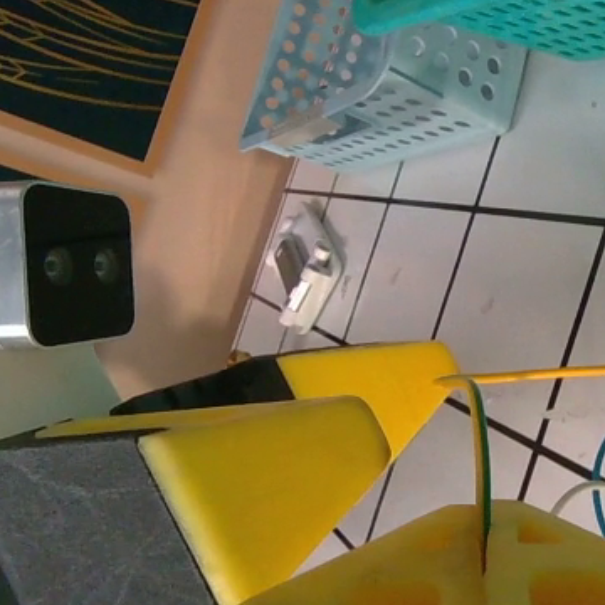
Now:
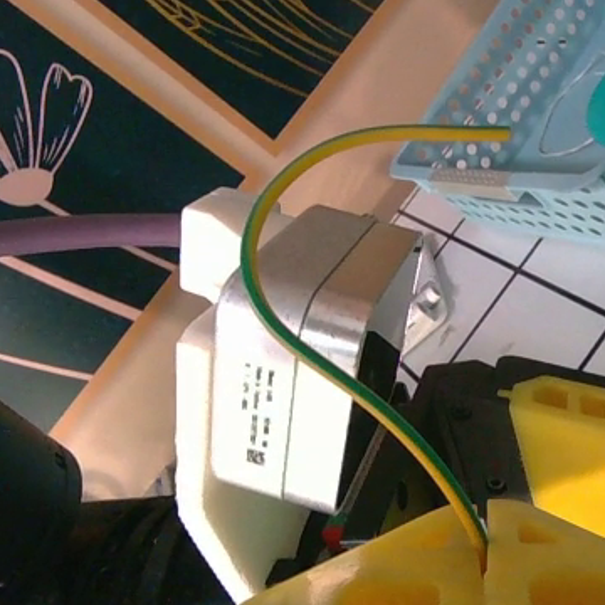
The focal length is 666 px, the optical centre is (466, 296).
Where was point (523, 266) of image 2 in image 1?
[393, 195]
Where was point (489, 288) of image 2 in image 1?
[370, 227]
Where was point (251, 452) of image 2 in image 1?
moved
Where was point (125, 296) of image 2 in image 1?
hidden
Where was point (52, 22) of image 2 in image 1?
out of view
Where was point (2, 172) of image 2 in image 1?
out of view
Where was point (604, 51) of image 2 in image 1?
out of view
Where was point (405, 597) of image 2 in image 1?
on the gripper
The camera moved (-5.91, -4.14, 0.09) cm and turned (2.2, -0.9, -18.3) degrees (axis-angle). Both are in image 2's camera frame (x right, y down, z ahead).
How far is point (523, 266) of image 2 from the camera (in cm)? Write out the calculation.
Match in image 1: (393, 195)
Lens distortion: small
With the camera's turn undone = (393, 195) rotated by (-2.2, 0.9, 18.3) degrees = (435, 205)
Shift in x = 435 - 523 = -88 px
Pixels from centre = 435 - 466 = -31 px
Depth = (focal length × move right - pixels from centre × move ahead) / shift = (666 × (-5.91) - (-31) × 0.09) / (-88) = (-3936.06 - (-2.79)) / (-88) = -3933.27 / (-88) = 44.7 cm
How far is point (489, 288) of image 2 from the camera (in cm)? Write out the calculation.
Match in image 1: (370, 227)
Lens distortion: small
With the camera's turn undone = (370, 227) rotated by (-2.2, 0.9, 18.3) degrees = (403, 228)
Shift in x = 403 - 489 = -86 px
Pixels from centre = 403 - 466 = -63 px
Depth = (focal length × move right - pixels from centre × move ahead) / shift = (666 × (-5.91) - (-63) × 0.09) / (-86) = (-3936.06 - (-5.67)) / (-86) = -3930.39 / (-86) = 45.7 cm
